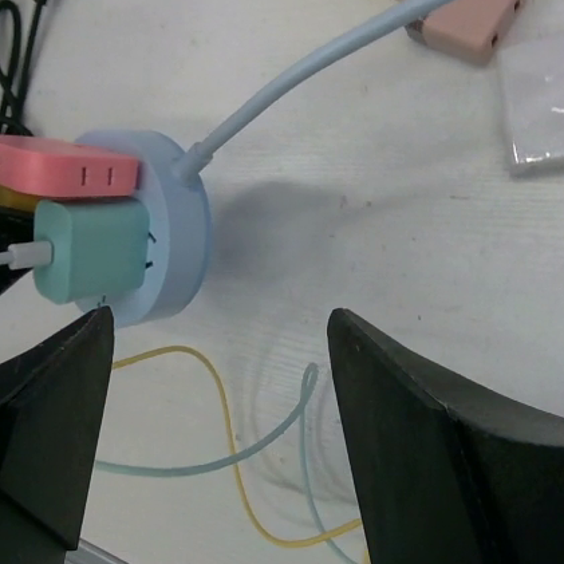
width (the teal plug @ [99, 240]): 4.1 centimeters
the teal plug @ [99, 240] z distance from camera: 21.8 centimeters
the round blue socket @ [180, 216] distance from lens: 23.7 centimeters
